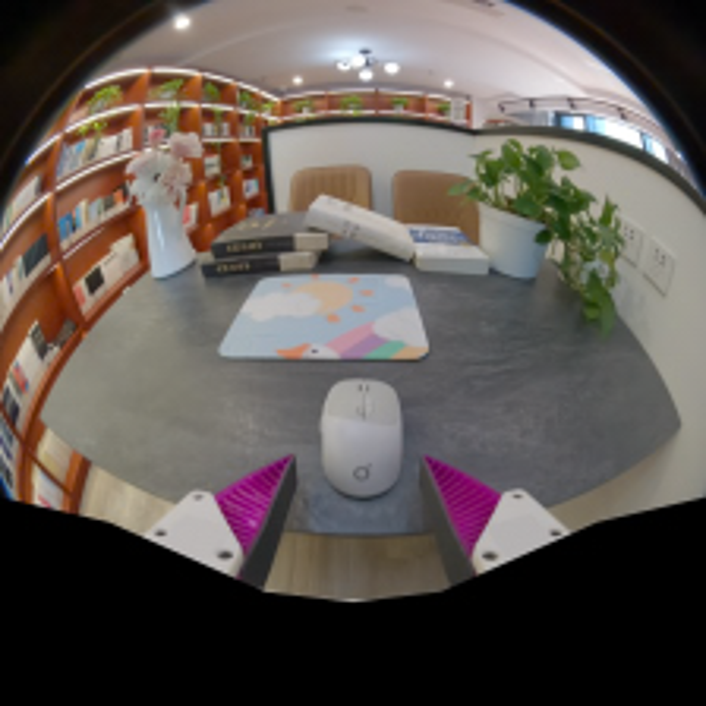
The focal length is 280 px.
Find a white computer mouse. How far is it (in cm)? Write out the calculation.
Position in the image: (360, 420)
Endpoints: (323, 438), (401, 438)
Apparent size = 401 - 323 = 78 px
True size ~ 5.7 cm
Depth = focal length * true size / apparent size = 280 * 5.7 / 78 = 20.5 cm
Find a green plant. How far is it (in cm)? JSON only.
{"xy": [524, 181], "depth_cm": 30.7}
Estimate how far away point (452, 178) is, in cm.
94.0
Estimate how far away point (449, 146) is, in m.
1.089
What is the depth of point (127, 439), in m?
0.209
